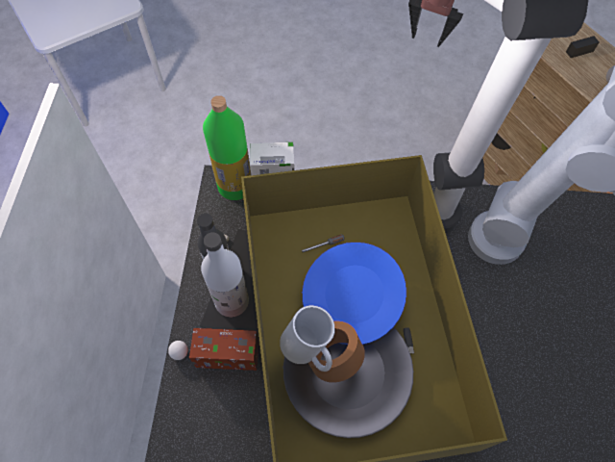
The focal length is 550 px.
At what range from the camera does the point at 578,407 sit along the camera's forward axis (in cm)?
113.2

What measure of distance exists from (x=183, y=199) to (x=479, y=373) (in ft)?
5.132

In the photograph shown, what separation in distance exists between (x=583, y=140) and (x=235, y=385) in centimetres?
80.3

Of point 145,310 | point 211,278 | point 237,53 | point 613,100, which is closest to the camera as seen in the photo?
point 613,100

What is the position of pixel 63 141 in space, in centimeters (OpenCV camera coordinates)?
(-54.7, -19.9, 123.5)

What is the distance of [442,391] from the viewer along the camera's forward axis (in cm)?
114.3

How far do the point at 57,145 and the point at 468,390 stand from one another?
1010 mm

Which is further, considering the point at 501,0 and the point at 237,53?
the point at 237,53

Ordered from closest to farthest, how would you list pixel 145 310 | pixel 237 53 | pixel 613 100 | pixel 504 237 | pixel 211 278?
1. pixel 613 100
2. pixel 211 278
3. pixel 504 237
4. pixel 145 310
5. pixel 237 53

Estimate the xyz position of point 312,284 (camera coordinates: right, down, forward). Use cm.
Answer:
(1.2, 11.7, 121.2)

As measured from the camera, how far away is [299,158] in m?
2.387

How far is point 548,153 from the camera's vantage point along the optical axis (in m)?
0.997

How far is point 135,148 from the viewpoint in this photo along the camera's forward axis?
94.69 inches

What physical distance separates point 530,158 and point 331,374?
1.390 m

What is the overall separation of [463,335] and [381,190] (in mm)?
405

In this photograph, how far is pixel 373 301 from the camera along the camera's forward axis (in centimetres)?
117.9

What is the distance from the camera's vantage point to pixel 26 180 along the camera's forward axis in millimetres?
1093

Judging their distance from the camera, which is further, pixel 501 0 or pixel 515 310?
pixel 515 310

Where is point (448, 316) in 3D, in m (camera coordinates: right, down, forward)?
(0.298, 0.180, 1.163)

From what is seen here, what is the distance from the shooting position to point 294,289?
1.246 meters

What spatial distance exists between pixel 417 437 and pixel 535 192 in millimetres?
533

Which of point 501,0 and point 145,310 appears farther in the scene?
point 145,310

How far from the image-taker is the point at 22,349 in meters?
1.125
